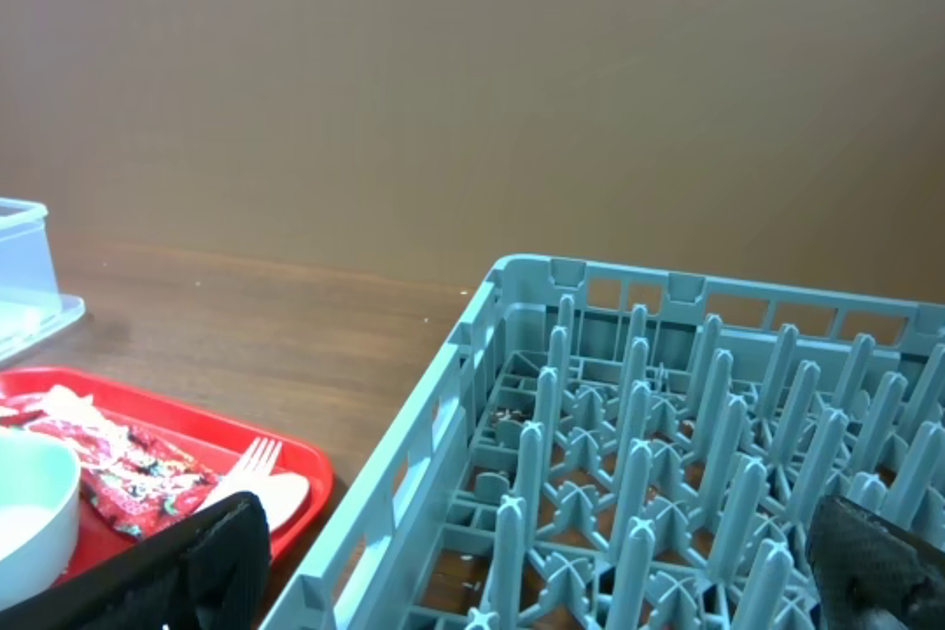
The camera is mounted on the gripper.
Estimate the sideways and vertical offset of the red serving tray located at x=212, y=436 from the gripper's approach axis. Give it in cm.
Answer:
It's 21.9 centimetres left and 16.0 centimetres down.
